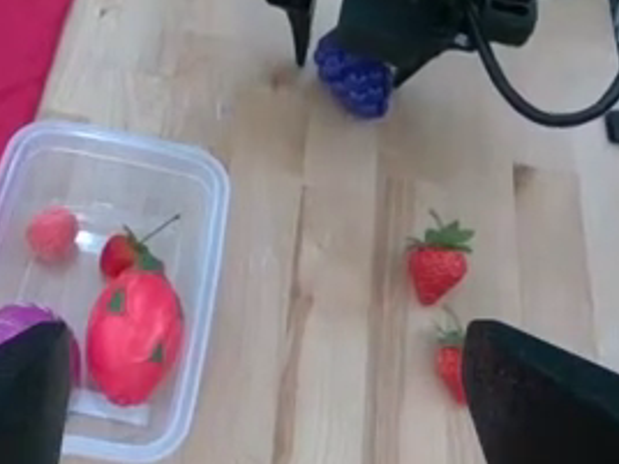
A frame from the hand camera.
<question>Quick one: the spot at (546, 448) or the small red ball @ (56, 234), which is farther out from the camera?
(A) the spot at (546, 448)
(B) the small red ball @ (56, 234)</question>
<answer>(B)</answer>
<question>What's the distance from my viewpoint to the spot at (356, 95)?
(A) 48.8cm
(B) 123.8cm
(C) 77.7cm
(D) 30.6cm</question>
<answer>(A)</answer>
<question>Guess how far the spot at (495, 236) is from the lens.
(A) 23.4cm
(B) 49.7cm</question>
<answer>(B)</answer>
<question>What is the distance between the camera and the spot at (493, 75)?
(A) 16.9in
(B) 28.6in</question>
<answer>(A)</answer>
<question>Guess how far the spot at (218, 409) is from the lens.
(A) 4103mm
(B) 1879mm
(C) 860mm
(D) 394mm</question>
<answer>(D)</answer>
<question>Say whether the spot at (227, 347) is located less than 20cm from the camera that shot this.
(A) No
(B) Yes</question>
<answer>(A)</answer>
